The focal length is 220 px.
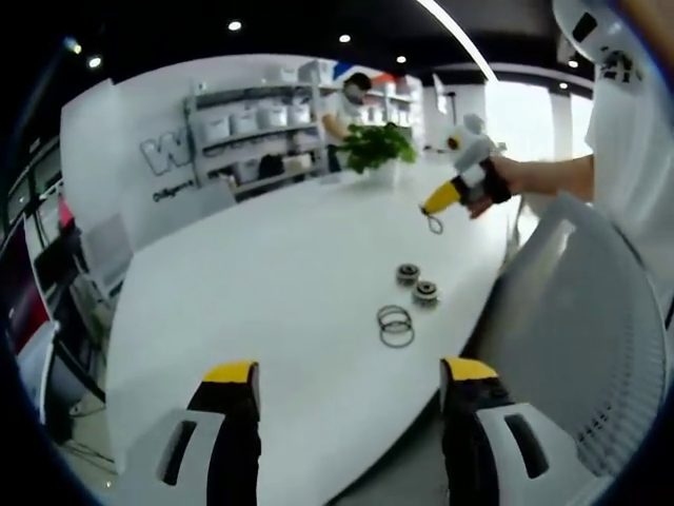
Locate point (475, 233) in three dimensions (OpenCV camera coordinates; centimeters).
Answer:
(32.2, -6.1, 48.3)

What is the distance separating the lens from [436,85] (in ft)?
4.819

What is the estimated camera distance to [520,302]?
0.825 feet

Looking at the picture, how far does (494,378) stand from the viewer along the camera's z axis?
0.239ft

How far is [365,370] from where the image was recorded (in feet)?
0.753

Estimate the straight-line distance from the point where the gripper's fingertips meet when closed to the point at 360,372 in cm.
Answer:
13.2

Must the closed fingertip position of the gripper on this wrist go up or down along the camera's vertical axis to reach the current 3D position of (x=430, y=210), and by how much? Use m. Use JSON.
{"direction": "up", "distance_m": 0.117}

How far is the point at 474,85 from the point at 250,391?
5.895 m

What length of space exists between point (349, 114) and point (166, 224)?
1.533 meters

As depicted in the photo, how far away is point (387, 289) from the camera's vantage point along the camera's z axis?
0.352 metres

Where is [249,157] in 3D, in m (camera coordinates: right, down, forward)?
(-1.193, -1.262, 2.428)

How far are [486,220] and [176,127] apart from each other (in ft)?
9.286

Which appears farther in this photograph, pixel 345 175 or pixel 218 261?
pixel 345 175

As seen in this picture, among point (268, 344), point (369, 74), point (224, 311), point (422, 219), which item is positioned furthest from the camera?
point (369, 74)

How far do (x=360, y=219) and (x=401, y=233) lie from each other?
149mm

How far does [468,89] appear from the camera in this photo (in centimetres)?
344.0

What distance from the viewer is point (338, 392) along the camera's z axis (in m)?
0.208

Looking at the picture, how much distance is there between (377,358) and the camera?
24.1 cm

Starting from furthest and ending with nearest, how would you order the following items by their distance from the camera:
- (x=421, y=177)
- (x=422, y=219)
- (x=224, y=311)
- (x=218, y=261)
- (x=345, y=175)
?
1. (x=345, y=175)
2. (x=421, y=177)
3. (x=422, y=219)
4. (x=218, y=261)
5. (x=224, y=311)

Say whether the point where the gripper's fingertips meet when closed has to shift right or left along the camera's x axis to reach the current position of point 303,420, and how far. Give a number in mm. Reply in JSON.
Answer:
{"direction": "left", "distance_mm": 44}

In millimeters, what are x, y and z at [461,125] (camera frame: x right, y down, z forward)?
(181, -204, 267)

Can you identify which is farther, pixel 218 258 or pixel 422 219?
pixel 422 219

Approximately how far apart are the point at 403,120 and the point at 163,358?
456.4cm

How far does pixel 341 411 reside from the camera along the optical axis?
0.188m

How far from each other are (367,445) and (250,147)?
2972 mm

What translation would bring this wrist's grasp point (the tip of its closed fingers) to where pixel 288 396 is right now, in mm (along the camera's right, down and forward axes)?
(-65, 92, 90)

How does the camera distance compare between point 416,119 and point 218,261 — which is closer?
point 218,261
